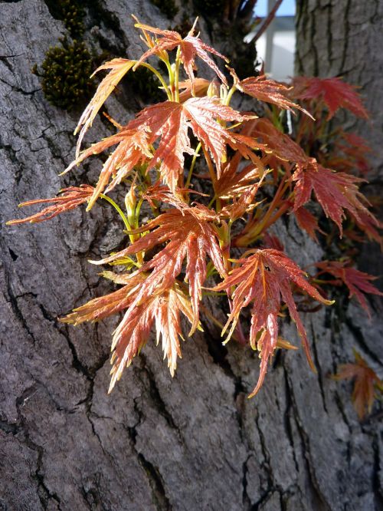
| depth at the reddish maple leaf at (266, 299) | 251 millimeters |
| camera depth of the green moss at (67, 74) | 317 millimeters |
| the green stem at (177, 74)-the spot at pixel (146, 13) closer to camera | the green stem at (177, 74) |
| measured distance the green moss at (67, 74) to the reddish maple leaf at (266, 299) | 153 millimeters |
| estimated depth of the spot at pixel (18, 169) | 309 millimeters |
